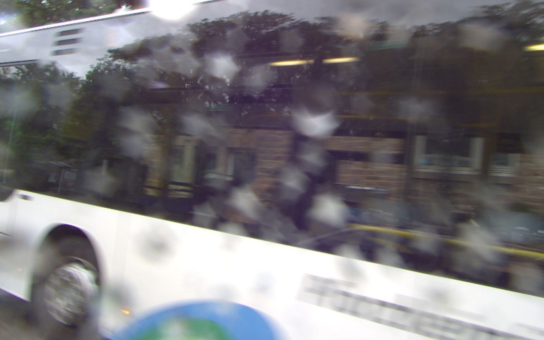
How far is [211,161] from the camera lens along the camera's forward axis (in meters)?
5.79

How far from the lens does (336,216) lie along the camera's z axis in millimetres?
2202

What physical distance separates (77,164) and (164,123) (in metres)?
1.05

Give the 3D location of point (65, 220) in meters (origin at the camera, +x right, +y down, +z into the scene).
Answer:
(-1.69, 0.40, 3.25)

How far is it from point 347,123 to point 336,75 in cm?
211

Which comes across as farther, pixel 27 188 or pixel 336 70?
pixel 27 188

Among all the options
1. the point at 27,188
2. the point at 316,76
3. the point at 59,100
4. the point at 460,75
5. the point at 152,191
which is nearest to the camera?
the point at 460,75

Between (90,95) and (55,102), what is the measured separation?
41cm

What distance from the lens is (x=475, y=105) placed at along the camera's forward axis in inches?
70.2

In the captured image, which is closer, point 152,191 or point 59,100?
point 152,191

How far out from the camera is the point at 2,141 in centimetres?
393

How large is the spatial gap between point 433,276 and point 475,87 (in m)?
2.59

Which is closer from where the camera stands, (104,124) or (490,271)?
(490,271)

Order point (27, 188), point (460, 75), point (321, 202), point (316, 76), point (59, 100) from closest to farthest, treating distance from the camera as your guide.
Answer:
point (460, 75), point (316, 76), point (321, 202), point (27, 188), point (59, 100)

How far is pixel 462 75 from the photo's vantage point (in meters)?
1.80

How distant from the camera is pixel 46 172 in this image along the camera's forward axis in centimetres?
352

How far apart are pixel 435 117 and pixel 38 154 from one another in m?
3.75

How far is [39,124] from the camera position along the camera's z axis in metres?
3.71

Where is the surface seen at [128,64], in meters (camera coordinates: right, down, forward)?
(-1.12, -0.79, 3.16)

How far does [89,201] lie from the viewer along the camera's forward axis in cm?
323

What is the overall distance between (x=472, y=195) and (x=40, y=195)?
353cm

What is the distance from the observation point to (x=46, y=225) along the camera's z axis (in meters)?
3.38

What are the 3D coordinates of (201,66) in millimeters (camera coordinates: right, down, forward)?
(-530, -751, 3025)
